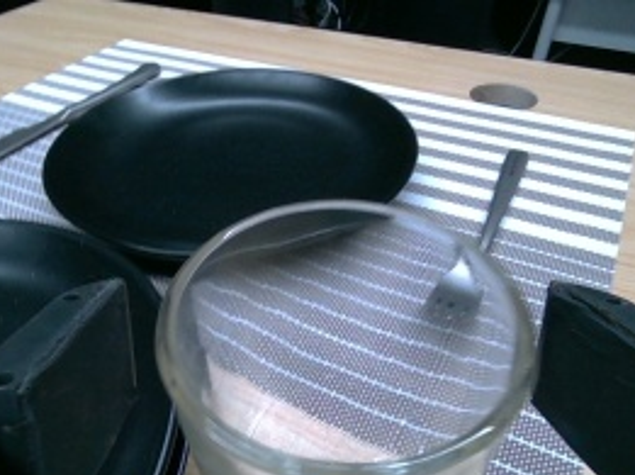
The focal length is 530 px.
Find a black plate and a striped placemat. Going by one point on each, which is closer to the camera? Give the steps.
Black plate: pixel (220, 144), depth ≈ 33.8 cm
Striped placemat: pixel (555, 244), depth ≈ 27.0 cm
Depths: 27.0 < 33.8
Closer: striped placemat
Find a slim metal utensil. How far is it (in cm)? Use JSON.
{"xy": [456, 298], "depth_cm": 12.0}
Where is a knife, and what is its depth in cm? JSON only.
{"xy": [25, 135], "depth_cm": 37.0}
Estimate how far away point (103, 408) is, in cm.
8.7
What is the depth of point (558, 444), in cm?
19.0
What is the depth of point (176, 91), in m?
0.371
